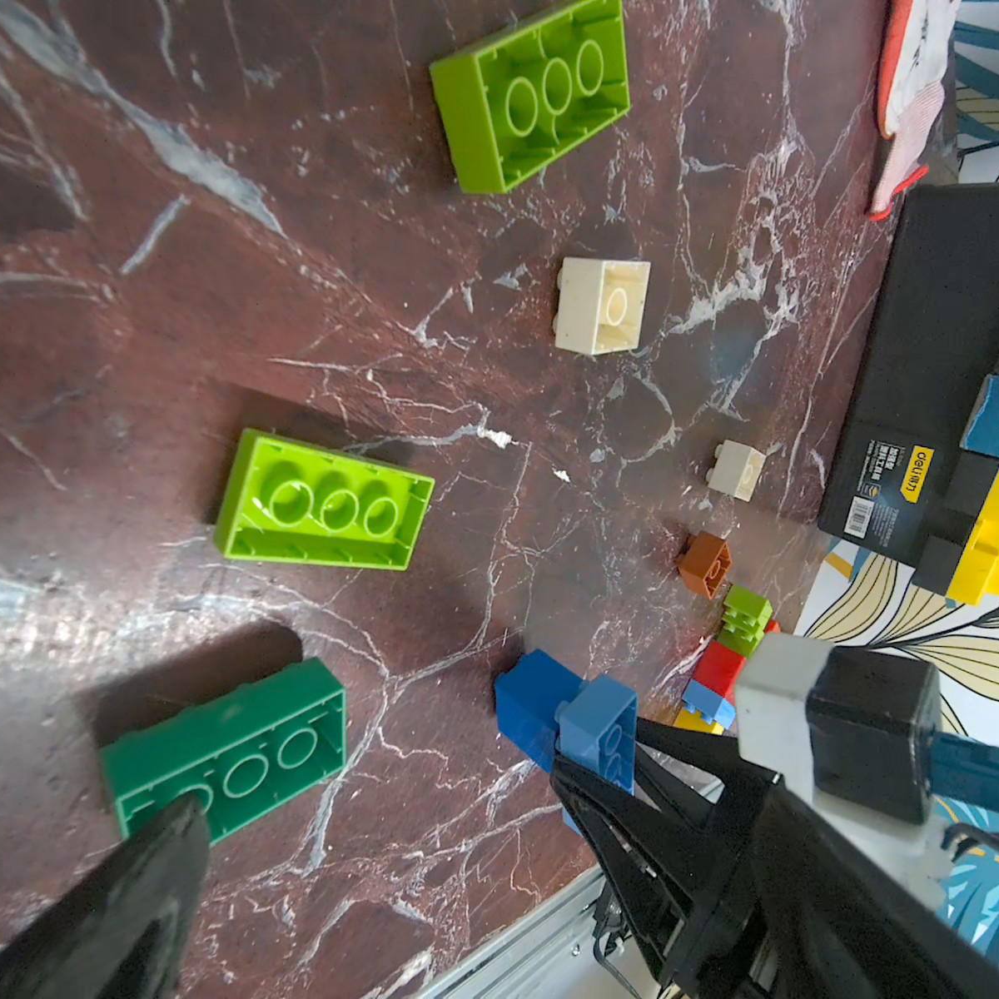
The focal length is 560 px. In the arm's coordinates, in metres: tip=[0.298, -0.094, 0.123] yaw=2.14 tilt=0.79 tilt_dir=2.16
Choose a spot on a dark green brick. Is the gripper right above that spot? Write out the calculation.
Dark green brick: at (229, 759)
Spot straight below the gripper: (222, 563)
Error right in the image: about -0.016 m
Error up in the image: about -0.047 m
Image right, in the arm's axes = (cos(yaw), sin(yaw)) = (cos(2.14), sin(2.14)) = (-0.539, 0.842)
Image up, in the arm's axes = (-sin(yaw), cos(yaw)) = (-0.842, -0.539)
Move = error right * image right + error up * image up = -0.016 * (-0.539, 0.842) + (-0.047) * (-0.842, -0.539) = (0.048, 0.012) m
Goal = tip + move = (0.298, -0.094) + (0.048, 0.012) = (0.346, -0.082) m
Length of the move = sqrt(0.048^2 + 0.012^2) = 0.049 m
Lined up (within 0.02 m)? 0.049 >= 0.02, so no
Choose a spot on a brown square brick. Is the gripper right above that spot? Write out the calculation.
Brown square brick: at (707, 562)
Spot straight below the gripper: (222, 563)
Error right in the image: about 0.292 m
Error up in the image: about -0.118 m
Image right, in the arm's axes = (cos(yaw), sin(yaw)) = (cos(2.14), sin(2.14)) = (-0.539, 0.842)
Image up, in the arm's axes = (-sin(yaw), cos(yaw)) = (-0.842, -0.539)
Move = error right * image right + error up * image up = 0.292 * (-0.539, 0.842) + (-0.118) * (-0.842, -0.539) = (-0.058, 0.309) m
Goal = tip + move = (0.298, -0.094) + (-0.058, 0.309) = (0.240, 0.215) m
Length of the move = sqrt((-0.058)^2 + 0.309^2) = 0.314 m
Lined up (within 0.02 m)? 0.314 >= 0.02, so no
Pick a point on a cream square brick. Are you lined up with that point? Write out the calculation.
Cream square brick: at (601, 305)
Spot straight below the gripper: (222, 563)
Error right in the image: about 0.143 m
Error up in the image: about 0.055 m
Image right, in the arm's axes = (cos(yaw), sin(yaw)) = (cos(2.14), sin(2.14)) = (-0.539, 0.842)
Image up, in the arm's axes = (-sin(yaw), cos(yaw)) = (-0.842, -0.539)
Move = error right * image right + error up * image up = 0.143 * (-0.539, 0.842) + 0.055 * (-0.842, -0.539) = (-0.123, 0.091) m
Goal = tip + move = (0.298, -0.094) + (-0.123, 0.091) = (0.175, -0.003) m
Length of the move = sqrt((-0.123)^2 + 0.091^2) = 0.153 m
Lined up (within 0.02 m)? 0.153 >= 0.02, so no
